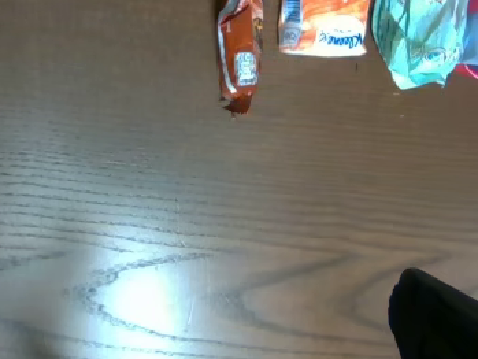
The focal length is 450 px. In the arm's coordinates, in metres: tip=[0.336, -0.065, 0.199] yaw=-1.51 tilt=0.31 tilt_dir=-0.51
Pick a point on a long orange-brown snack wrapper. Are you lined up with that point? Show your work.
Long orange-brown snack wrapper: at (239, 60)
Going straight down, the gripper lands at: (123, 125)
Gap right in the image ≈ 0.066 m
Gap up in the image ≈ 0.044 m
Image right, in the arm's axes = (cos(yaw), sin(yaw)) = (cos(-1.51), sin(-1.51)) = (0.061, -0.998)
Image up, in the arm's axes = (-sin(yaw), cos(yaw)) = (0.998, 0.061)
Move = gap right * image right + gap up * image up = 0.066 * (0.061, -0.998) + 0.044 * (0.998, 0.061) = (0.048, -0.063) m
New position = tip + move = (0.336, -0.065) + (0.048, -0.063) = (0.384, -0.128) m
Distance to move = sqrt(0.048^2 + (-0.063)^2) = 0.079 m
Lined up (within 0.02 m)? 0.079 >= 0.02, so no
